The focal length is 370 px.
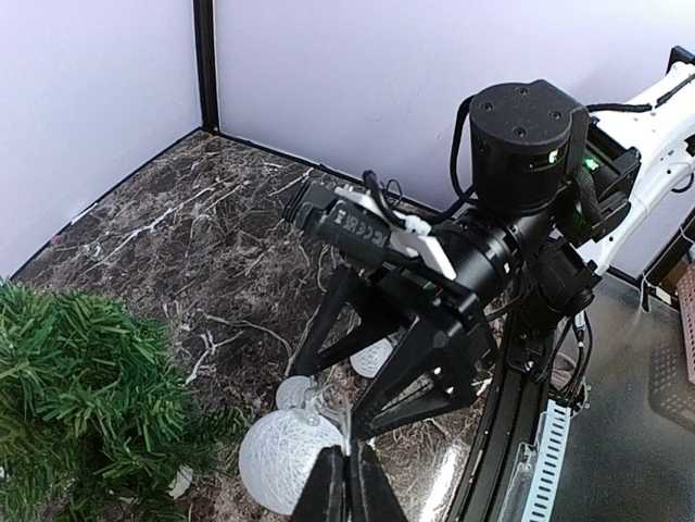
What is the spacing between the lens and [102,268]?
0.487m

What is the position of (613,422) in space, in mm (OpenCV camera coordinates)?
(388, 225, 392)

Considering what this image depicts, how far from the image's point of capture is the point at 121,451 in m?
0.153

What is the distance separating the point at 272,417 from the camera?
15.0cm

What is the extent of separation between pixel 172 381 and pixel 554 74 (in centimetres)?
60.3

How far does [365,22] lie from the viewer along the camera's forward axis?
1.737 feet

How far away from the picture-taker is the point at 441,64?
0.526 meters

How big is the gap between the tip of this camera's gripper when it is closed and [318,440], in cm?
4.9

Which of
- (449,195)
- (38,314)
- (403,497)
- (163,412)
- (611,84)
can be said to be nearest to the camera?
(38,314)

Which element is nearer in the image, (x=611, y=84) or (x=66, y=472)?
(x=66, y=472)

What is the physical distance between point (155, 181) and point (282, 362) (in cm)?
43.4

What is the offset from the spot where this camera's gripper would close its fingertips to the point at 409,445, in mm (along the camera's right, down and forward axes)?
(77, 149, 283)

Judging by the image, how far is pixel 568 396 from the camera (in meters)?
0.420

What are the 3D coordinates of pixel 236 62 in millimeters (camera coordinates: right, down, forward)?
(-216, -423, 694)

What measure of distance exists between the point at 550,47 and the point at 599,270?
331 mm

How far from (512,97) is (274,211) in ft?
1.537

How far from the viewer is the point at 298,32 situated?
592mm

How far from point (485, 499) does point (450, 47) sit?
2.037 feet

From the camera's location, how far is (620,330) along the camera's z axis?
500mm

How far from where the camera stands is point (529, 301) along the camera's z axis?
1.548ft

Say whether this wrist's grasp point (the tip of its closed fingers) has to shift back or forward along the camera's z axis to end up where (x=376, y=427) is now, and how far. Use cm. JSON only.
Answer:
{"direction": "forward", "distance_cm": 10.2}

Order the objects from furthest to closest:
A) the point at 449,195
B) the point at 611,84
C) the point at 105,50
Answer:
the point at 449,195 > the point at 105,50 > the point at 611,84

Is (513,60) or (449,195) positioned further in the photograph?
(449,195)

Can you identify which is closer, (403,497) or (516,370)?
(403,497)

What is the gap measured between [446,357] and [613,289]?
0.593 m

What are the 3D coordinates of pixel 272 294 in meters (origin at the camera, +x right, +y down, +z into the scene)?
(-0.089, 0.042, 0.493)

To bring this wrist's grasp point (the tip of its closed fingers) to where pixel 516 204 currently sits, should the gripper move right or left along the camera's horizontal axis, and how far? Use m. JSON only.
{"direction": "right", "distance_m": 0.099}
